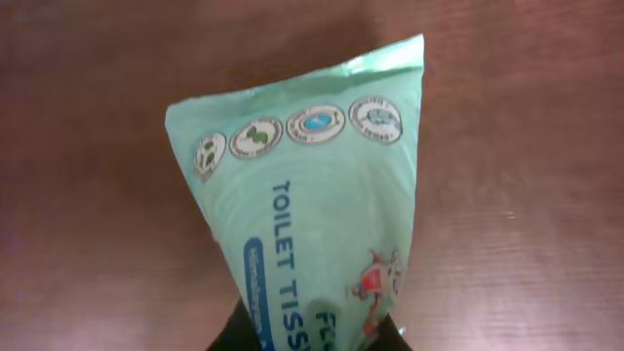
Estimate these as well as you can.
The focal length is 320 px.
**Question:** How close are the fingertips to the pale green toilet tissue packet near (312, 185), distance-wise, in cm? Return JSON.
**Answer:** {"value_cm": 3.9}

